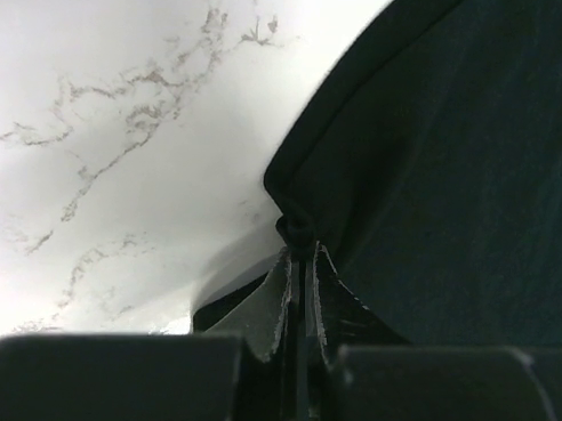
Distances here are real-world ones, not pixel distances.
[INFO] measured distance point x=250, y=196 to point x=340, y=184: 3.4 centimetres.
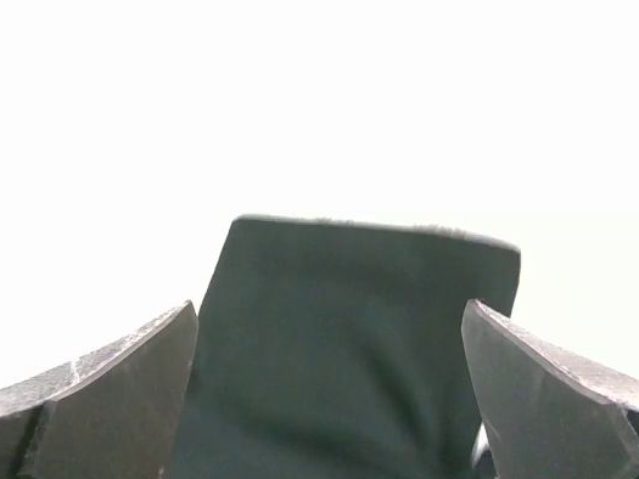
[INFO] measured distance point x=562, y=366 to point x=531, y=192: 21.2 centimetres.
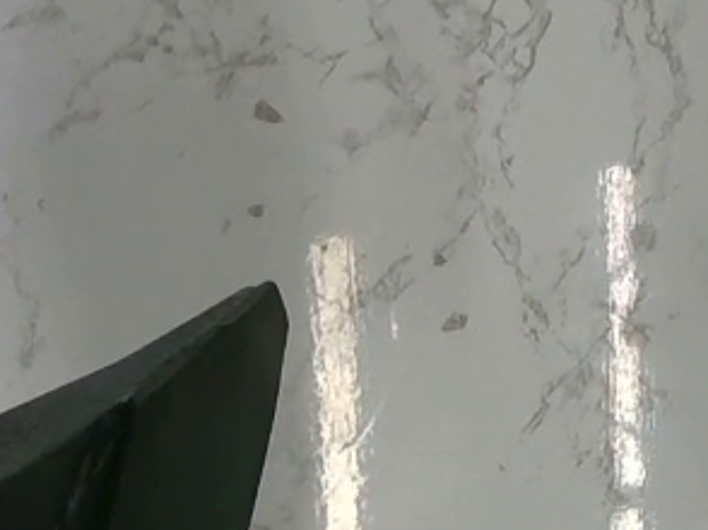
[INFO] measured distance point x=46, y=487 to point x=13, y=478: 0.3 centimetres.
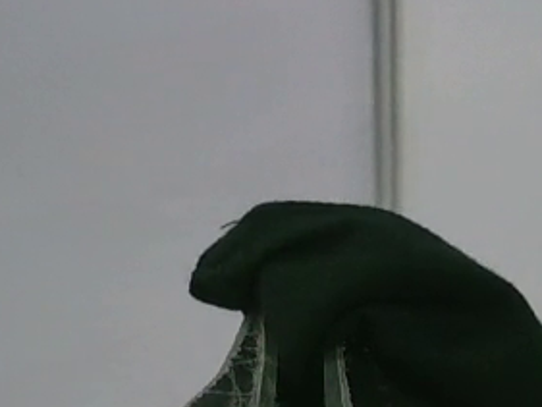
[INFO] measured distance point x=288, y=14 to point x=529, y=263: 40.8 centimetres.
